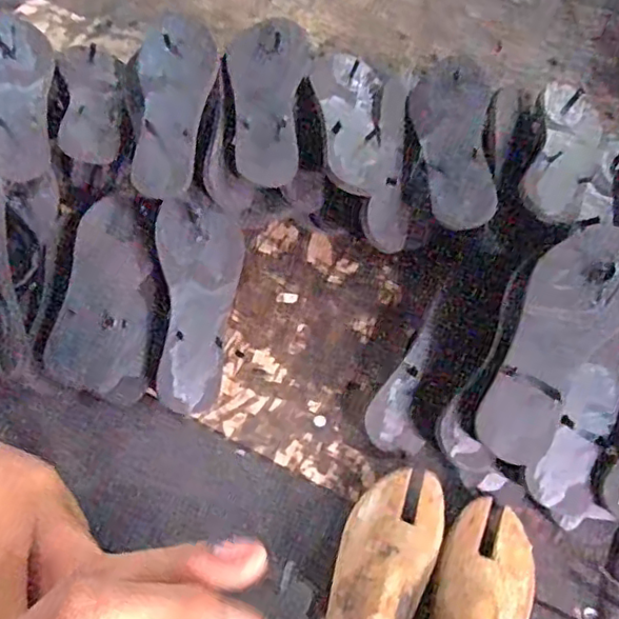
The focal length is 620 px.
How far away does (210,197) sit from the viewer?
65.9 cm

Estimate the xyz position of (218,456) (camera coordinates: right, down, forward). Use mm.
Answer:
(-91, 146, 620)

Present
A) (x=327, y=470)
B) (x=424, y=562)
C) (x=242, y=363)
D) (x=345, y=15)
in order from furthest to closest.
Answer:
(x=345, y=15), (x=242, y=363), (x=327, y=470), (x=424, y=562)

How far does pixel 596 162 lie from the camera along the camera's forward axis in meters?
0.67

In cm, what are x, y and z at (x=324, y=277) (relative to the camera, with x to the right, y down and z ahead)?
(1.8, -3.8, 73.0)

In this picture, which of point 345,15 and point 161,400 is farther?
point 345,15

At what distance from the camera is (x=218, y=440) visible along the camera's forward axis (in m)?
0.63

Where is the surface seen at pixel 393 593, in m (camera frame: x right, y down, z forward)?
(0.065, 0.219, 0.481)

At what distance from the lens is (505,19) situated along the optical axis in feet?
3.25

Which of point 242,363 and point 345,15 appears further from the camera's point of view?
point 345,15

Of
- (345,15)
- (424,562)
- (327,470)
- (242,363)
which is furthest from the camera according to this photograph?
(345,15)

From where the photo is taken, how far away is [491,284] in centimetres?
61.0

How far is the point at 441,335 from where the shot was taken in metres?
0.61

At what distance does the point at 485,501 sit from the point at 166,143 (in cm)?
49.0

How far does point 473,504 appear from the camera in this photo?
0.57 meters

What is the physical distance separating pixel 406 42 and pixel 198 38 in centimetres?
37.6

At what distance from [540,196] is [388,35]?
47.6cm

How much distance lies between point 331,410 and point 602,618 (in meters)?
0.30

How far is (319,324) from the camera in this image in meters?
0.70

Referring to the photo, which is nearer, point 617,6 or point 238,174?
point 238,174

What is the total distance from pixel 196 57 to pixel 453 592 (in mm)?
606

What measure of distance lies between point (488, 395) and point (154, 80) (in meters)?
0.50

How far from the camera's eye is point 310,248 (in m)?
0.75
